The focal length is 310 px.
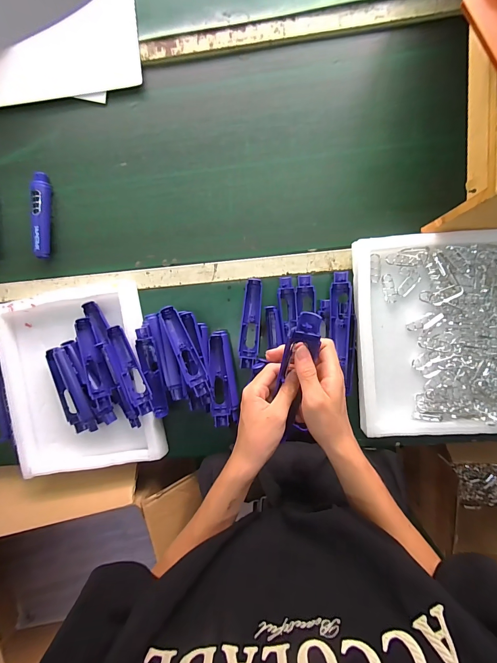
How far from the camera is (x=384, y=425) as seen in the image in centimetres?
55.5

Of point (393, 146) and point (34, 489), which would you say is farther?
point (34, 489)

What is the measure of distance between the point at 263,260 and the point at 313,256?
99 millimetres

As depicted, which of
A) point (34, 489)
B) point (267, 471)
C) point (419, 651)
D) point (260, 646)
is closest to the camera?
point (419, 651)

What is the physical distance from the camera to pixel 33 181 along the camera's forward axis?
0.613 m

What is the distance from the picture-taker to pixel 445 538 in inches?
31.47

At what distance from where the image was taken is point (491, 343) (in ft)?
1.768

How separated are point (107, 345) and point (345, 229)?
51.0 cm

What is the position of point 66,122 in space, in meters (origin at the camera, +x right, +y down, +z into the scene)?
(-0.377, -0.436, 0.627)

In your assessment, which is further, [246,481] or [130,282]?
[130,282]

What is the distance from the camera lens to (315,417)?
0.346 m

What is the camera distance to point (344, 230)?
59.1 cm

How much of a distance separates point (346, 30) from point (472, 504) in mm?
1336

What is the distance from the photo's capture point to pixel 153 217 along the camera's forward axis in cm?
62.3

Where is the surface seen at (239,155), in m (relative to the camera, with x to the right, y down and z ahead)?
(-0.018, -0.353, 0.604)

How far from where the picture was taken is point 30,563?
920 mm

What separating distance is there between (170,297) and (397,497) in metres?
0.532

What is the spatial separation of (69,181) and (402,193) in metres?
0.664

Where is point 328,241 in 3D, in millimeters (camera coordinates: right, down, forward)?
(158, -179, 602)

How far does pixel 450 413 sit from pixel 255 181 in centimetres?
56.9

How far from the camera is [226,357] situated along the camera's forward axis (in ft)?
1.972

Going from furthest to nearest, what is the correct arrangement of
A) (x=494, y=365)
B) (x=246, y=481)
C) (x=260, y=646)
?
(x=494, y=365) > (x=246, y=481) > (x=260, y=646)

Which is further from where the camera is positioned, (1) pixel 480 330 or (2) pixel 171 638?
(1) pixel 480 330
